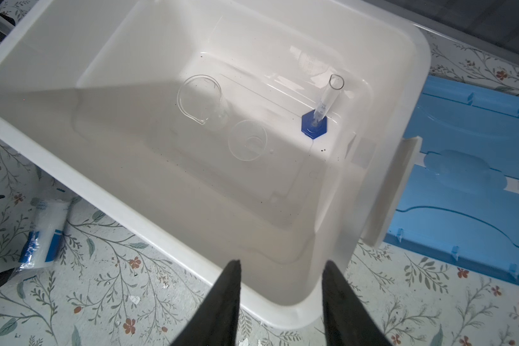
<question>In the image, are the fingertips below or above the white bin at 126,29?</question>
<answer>below</answer>
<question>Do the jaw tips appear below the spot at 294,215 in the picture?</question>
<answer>yes</answer>
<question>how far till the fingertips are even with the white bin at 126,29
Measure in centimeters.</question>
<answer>about 22.9 cm</answer>
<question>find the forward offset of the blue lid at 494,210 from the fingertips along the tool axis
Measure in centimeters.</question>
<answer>about 16.8 cm</answer>
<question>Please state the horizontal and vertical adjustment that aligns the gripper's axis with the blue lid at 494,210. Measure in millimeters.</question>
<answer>302 mm to the right, 117 mm down</answer>
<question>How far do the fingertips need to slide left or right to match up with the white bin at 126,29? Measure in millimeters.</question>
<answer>182 mm to the left</answer>
